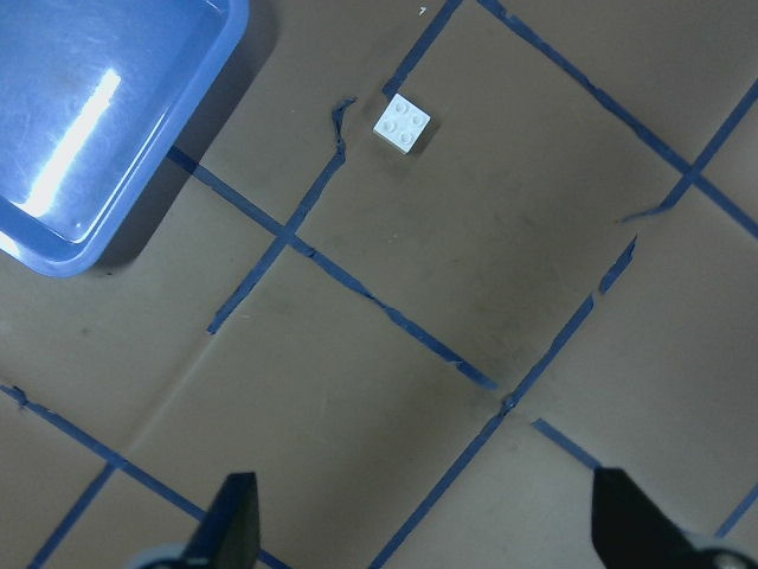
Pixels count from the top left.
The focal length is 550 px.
### For alignment with the blue tray at column 107, row 77, how should the TCP move across and up or down in its own frame? In m, please.
left 0.222 metres, up 0.185 metres

### Forward distance along the gripper's pointing direction, fingertips to the blue tray at column 107, row 77? In m, please.
0.279 metres

